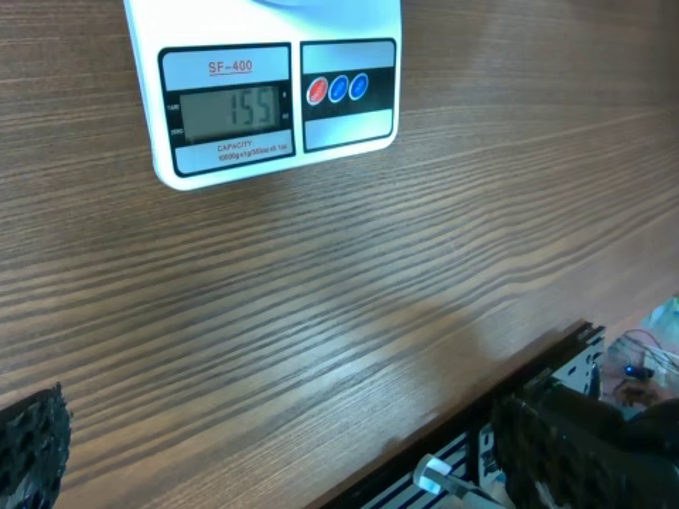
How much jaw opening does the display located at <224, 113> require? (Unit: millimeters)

about 20 millimeters

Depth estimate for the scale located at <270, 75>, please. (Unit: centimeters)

about 22.0 centimeters

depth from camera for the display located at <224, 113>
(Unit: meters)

about 0.212 meters

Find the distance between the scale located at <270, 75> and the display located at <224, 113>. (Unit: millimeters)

about 30 millimeters

